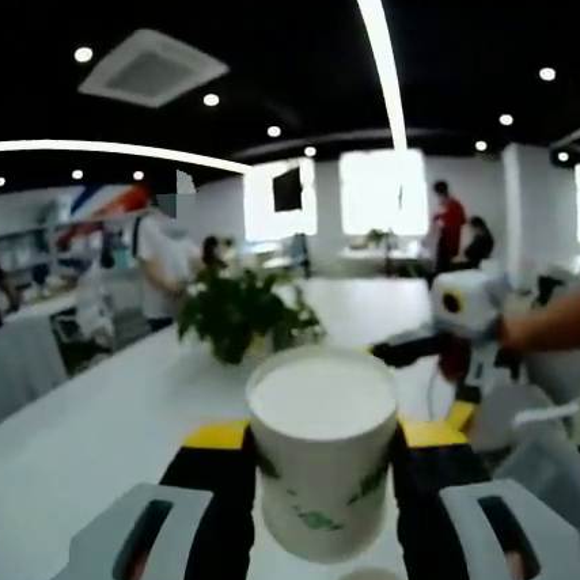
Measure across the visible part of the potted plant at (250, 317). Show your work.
True span ≈ 39.1 cm
Opposite edges: (179, 317), (317, 317)
Span in the image = 317 - 179 = 138 px
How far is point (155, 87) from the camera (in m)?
1.611
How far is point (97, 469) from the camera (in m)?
0.388
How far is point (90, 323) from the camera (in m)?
2.007
